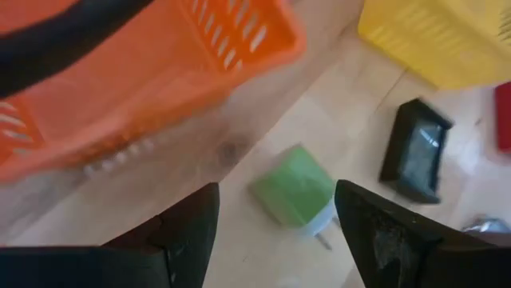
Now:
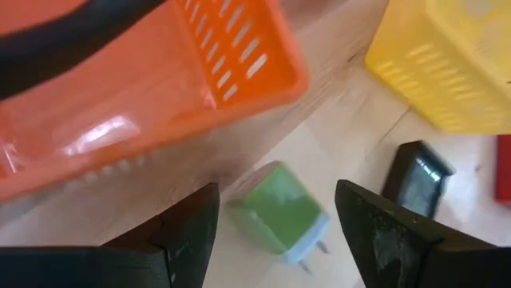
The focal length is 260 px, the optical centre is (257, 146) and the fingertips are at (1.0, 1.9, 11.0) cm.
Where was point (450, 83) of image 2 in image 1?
[440, 40]
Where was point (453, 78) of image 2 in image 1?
[442, 35]
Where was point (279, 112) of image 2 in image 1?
[281, 84]
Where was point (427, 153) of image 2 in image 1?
[426, 109]
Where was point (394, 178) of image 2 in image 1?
[397, 138]
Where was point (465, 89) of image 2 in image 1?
[454, 43]
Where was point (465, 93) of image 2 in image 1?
[456, 47]
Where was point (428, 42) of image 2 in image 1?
[413, 3]
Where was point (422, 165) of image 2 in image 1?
[422, 122]
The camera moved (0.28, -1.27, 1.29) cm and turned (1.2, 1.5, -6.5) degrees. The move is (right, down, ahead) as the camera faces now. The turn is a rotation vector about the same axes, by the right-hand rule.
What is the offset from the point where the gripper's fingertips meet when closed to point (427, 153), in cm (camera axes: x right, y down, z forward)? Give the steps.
Same point in image 1: (426, 109)
Lens distortion: small
With the camera's turn undone = (426, 109) rotated by (-1.2, -1.5, 6.5) degrees = (419, 134)
Parallax in y = 134 - 153 = -19 px
Pixels from centre = 134 - 146 = -12 px
Depth = (focal length * move down - pixels from centre * move ahead) / parallax = (260 * (-1.27) - (-12) * 1.29) / (-19) = (-330.2 - (-15.48)) / (-19) = -314.72 / (-19) = 16.6 cm
Right of the camera ≈ 11.1 cm
Down from the camera ≈ 0.4 cm
Offset = (right, down, depth) - fingertips = (11.1, 0.4, 16.6) - (1.0, 1.9, 11.0) = (10.1, -1.5, 5.6) cm
If I closed now, would that point be between the fingertips? no
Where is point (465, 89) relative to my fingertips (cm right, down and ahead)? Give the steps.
Same point in image 1: (454, 43)
Lens distortion: small
With the camera's turn undone = (454, 43) rotated by (-1.2, -1.5, 6.5) degrees = (452, 73)
Parallax in y = 73 - 89 = -16 px
Pixels from centre = 73 - 146 = -73 px
Depth = (focal length * move down - pixels from centre * move ahead) / parallax = (260 * (-1.27) - (-73) * 1.29) / (-16) = (-330.2 - (-94.17)) / (-16) = -236.03 / (-16) = 14.8 cm
Right of the camera ≈ 12.0 cm
Down from the camera ≈ -3.3 cm
Offset = (right, down, depth) - fingertips = (12.0, -3.3, 14.8) - (1.0, 1.9, 11.0) = (11.0, -5.2, 3.8) cm
If I closed now, would that point be between the fingertips? no
